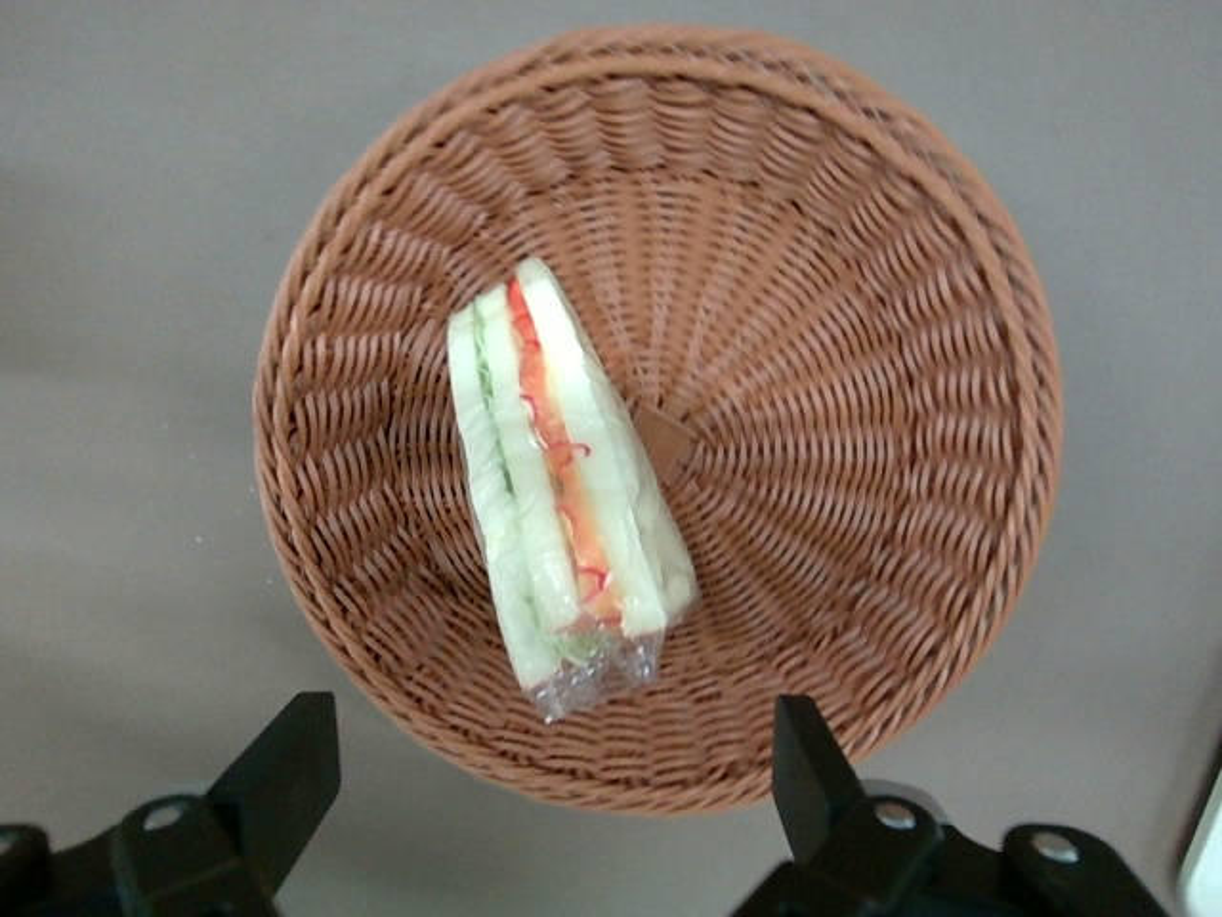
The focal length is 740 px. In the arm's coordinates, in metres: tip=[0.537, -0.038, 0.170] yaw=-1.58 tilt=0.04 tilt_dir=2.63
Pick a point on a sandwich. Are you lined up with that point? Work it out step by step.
Sandwich: pixel (564, 488)
Going straight down, the gripper lands at: (574, 625)
Offset right in the image ≈ -0.004 m
Offset up in the image ≈ 0.034 m
Image right, in the arm's axes = (cos(yaw), sin(yaw)) = (cos(-1.58), sin(-1.58)) = (-0.009, -1.000)
Image up, in the arm's axes = (-sin(yaw), cos(yaw)) = (1.000, -0.009)
Move = offset right × image right + offset up × image up = -0.004 × (-0.009, -1.000) + 0.034 × (1.000, -0.009) = (0.034, 0.004) m
New position = tip + move = (0.537, -0.038) + (0.034, 0.004) = (0.571, -0.034) m
Length of the move = √(0.034² + 0.004²) = 0.034 m
Lined up (within 0.02 m)? 0.034 ≥ 0.02, so no
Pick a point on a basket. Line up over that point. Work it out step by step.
Basket: pixel (860, 342)
Going straight down, the gripper lands at: (574, 625)
Offset right in the image ≈ 0.109 m
Offset up in the image ≈ 0.072 m
Image right, in the arm's axes = (cos(yaw), sin(yaw)) = (cos(-1.58), sin(-1.58)) = (-0.009, -1.000)
Image up, in the arm's axes = (-sin(yaw), cos(yaw)) = (1.000, -0.009)
Move = offset right × image right + offset up × image up = 0.109 × (-0.009, -1.000) + 0.072 × (1.000, -0.009) = (0.071, -0.110) m
New position = tip + move = (0.537, -0.038) + (0.071, -0.110) = (0.608, -0.148) m
Length of the move = √(0.071² + (-0.110)²) = 0.131 m
Lined up before moving (within 0.02 m)? 0.131 ≥ 0.02, so no
